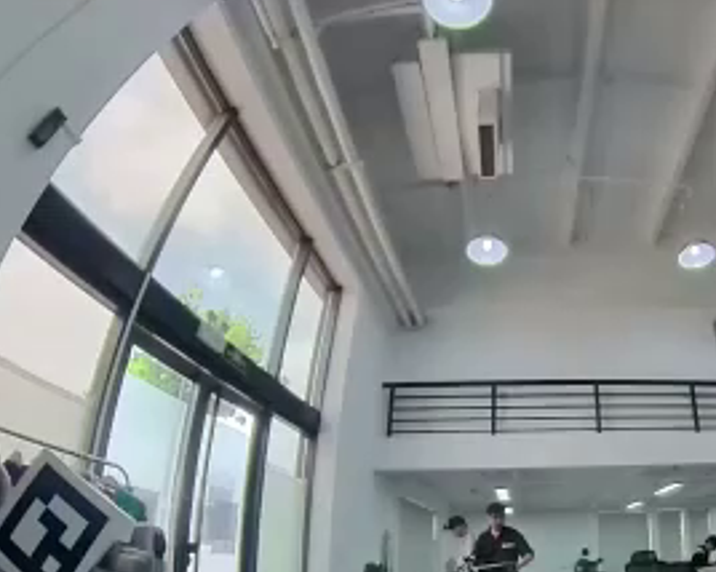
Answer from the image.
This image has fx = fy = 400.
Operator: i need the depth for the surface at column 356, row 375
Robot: Close to 4.88 metres.
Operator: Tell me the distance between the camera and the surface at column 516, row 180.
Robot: It's roughly 5.09 metres from the lens.
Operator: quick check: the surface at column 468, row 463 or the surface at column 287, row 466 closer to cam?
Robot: The surface at column 287, row 466, it seems.
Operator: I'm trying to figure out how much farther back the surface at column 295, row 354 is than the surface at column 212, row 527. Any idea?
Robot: The surface at column 295, row 354 is 1.72 metres farther back.
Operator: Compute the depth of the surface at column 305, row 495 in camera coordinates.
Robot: 4.05 metres or so.
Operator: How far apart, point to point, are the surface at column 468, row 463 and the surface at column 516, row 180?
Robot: Close to 3.70 metres.
